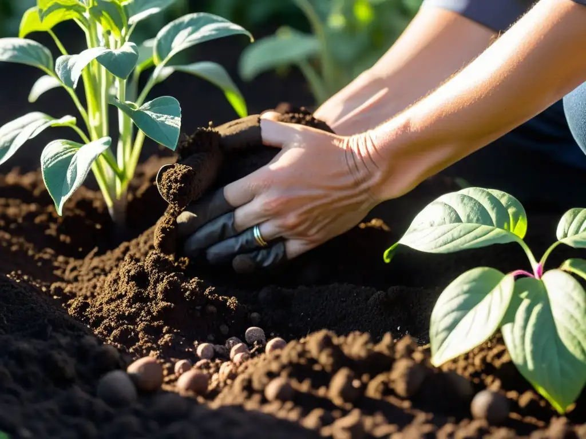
The true width of the green leaf at 465,222 is 4.9 cm.
At its longest, the green leaf at 465,222 measures roughly 12.0 cm.
The small pebble at 490,407 is roughly 2.8 cm across.
